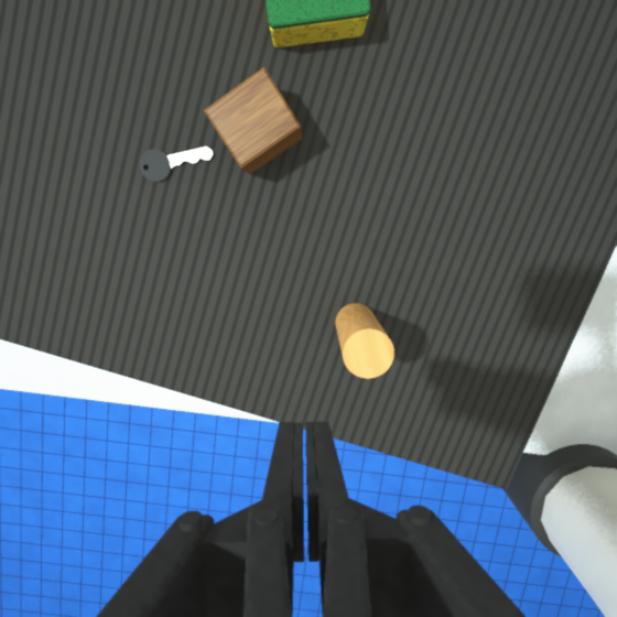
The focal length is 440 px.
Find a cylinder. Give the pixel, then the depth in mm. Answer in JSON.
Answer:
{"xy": [363, 342], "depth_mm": 249}

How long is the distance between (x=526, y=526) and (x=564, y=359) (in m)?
1.061

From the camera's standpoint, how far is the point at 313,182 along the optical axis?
0.308m

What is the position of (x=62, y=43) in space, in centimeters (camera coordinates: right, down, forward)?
(-16.3, -17.5, 29.1)

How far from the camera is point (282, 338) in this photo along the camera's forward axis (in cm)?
33.0

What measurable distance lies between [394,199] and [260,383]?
16.8cm

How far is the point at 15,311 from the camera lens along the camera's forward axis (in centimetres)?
32.7

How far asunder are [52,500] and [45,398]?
11.29 inches

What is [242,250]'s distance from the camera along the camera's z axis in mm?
317

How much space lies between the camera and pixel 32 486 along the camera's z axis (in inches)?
45.36

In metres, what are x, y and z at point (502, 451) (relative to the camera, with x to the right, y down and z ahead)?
(0.153, 0.112, 0.346)

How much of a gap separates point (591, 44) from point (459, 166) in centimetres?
11.1

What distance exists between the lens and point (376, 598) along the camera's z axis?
0.290 ft

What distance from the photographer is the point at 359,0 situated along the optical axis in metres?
0.254

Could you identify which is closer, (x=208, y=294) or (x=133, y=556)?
(x=208, y=294)

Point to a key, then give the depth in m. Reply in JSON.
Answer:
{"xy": [168, 162], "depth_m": 0.302}

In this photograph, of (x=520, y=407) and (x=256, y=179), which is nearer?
(x=256, y=179)

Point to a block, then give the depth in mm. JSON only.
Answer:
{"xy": [255, 121], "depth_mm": 261}

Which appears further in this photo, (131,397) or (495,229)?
(131,397)

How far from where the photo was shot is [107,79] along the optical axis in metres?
0.296
